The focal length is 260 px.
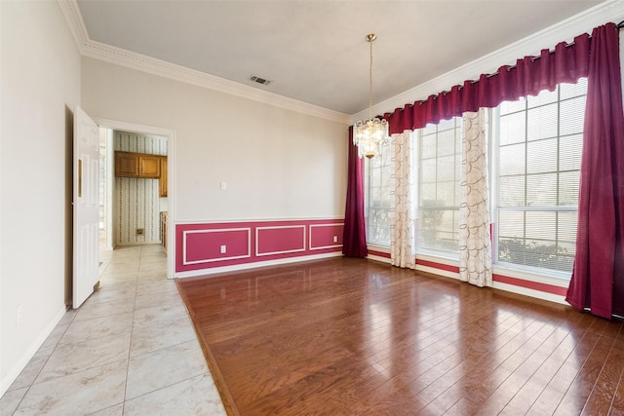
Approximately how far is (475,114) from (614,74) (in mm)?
1242

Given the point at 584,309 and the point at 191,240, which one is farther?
the point at 191,240

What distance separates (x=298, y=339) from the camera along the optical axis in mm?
2109

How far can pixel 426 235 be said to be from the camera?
4.37 m

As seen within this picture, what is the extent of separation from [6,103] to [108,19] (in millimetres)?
1854

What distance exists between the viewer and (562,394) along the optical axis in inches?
59.4

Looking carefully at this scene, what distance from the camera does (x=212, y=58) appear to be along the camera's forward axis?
3.46 metres

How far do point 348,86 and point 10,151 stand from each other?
13.1 feet

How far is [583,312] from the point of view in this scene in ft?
8.56

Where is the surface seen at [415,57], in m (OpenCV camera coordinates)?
(1.39, -2.01, 3.41)

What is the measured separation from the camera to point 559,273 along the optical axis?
295 centimetres

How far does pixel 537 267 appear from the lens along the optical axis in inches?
123

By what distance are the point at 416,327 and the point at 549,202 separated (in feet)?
7.57

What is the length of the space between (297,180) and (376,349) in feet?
11.4

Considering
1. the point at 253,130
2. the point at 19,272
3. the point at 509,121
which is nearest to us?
the point at 19,272

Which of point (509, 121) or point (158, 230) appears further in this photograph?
point (158, 230)

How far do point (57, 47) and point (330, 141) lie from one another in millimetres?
4078

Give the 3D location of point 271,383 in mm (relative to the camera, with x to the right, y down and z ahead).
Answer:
(-252, 1092, 1588)

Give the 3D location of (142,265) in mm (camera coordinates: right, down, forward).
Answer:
(-2971, 1010, 4480)

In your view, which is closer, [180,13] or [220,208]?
[180,13]

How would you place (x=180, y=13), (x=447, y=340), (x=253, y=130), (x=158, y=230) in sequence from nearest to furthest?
(x=447, y=340) → (x=180, y=13) → (x=253, y=130) → (x=158, y=230)

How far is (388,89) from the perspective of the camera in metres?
4.35

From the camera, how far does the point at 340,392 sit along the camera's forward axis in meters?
1.51
